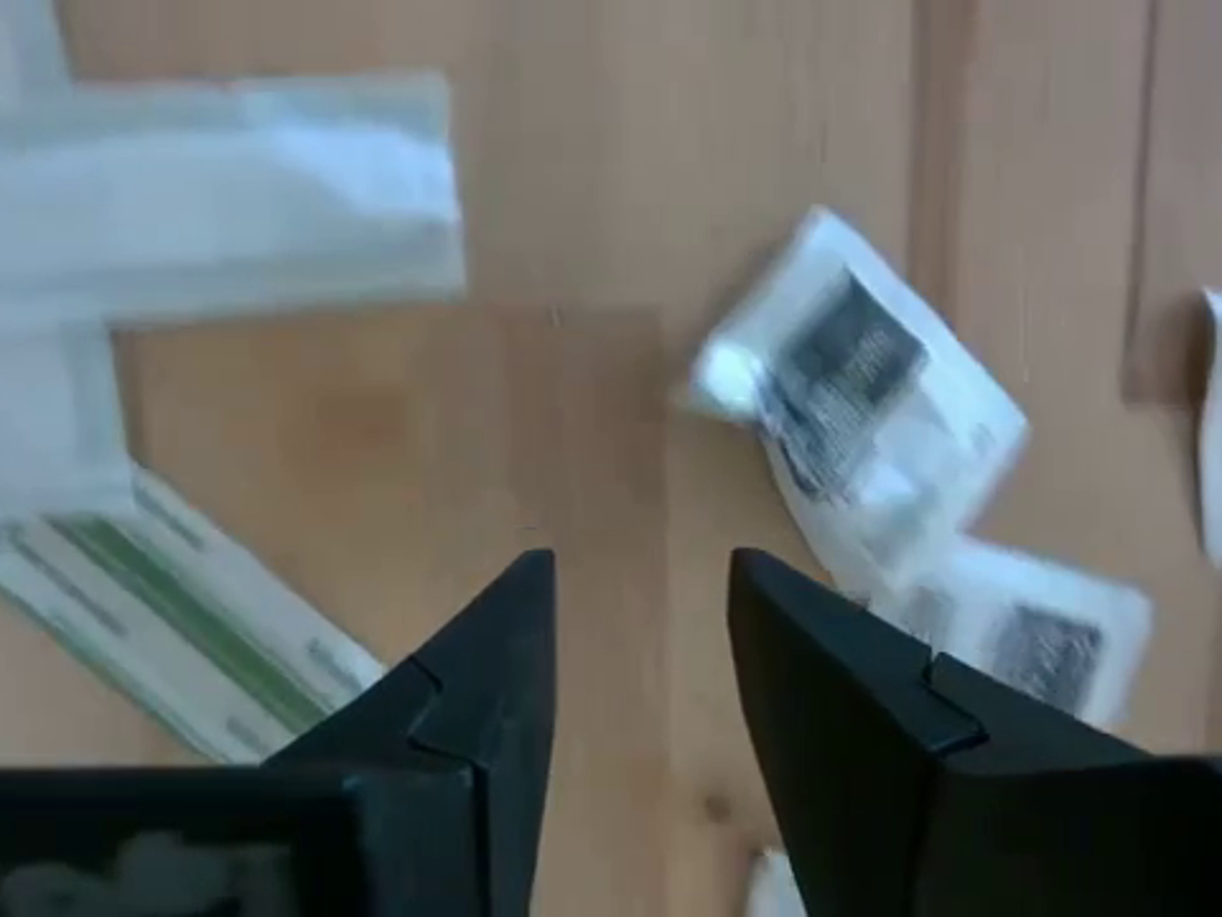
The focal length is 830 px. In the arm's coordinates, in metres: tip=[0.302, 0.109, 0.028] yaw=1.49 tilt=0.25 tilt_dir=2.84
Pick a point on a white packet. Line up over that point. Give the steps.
White packet: at (836, 368)
Spot straight below the gripper: (628, 534)
Offset right in the image ≈ 0.036 m
Offset up in the image ≈ 0.030 m
Image right, in the arm's axes = (cos(yaw), sin(yaw)) = (cos(1.49), sin(1.49)) = (0.081, 0.997)
Image up, in the arm's axes = (-sin(yaw), cos(yaw)) = (-0.997, 0.081)
Move = offset right × image right + offset up × image up = 0.036 × (0.081, 0.997) + 0.030 × (-0.997, 0.081) = (-0.027, 0.038) m
Target = tip + move = (0.302, 0.109) + (-0.027, 0.038) = (0.275, 0.147) m
Distance to move = √((-0.027)² + 0.038²) = 0.047 m
Lined up already (within 0.02 m)? 0.047 ≥ 0.02, so no
